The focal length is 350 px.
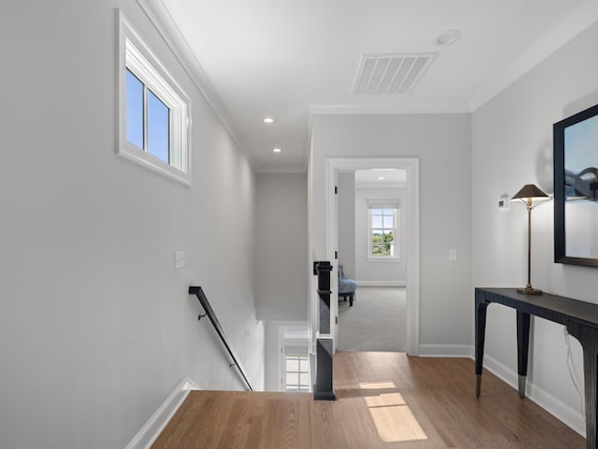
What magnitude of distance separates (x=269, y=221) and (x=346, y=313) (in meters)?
2.41

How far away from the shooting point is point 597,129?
2.08 m

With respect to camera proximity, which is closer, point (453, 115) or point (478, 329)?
point (478, 329)

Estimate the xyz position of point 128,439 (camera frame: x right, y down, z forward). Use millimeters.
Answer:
(-881, 1108, 1780)

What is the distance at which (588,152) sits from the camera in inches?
84.6

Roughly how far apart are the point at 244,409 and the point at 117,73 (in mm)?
2178

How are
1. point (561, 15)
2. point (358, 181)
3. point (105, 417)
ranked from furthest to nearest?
1. point (358, 181)
2. point (561, 15)
3. point (105, 417)

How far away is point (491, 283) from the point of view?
10.9 ft

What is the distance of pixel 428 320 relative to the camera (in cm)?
369

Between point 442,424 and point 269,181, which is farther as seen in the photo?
point 269,181

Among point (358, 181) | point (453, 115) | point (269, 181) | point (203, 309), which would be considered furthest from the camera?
point (358, 181)

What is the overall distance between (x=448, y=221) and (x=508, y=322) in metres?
1.12

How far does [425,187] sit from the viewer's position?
3719mm

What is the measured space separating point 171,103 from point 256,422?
7.65 feet

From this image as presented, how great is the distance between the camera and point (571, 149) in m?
2.28

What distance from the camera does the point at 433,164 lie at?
12.2ft

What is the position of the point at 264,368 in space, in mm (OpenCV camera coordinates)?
(-727, 2995, 7258)

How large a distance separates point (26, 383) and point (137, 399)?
0.89 meters

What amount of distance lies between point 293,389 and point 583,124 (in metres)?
7.37

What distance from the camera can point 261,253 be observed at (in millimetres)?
7088

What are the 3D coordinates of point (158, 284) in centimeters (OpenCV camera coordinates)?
(-88, 38, 216)

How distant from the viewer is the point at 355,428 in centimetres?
219
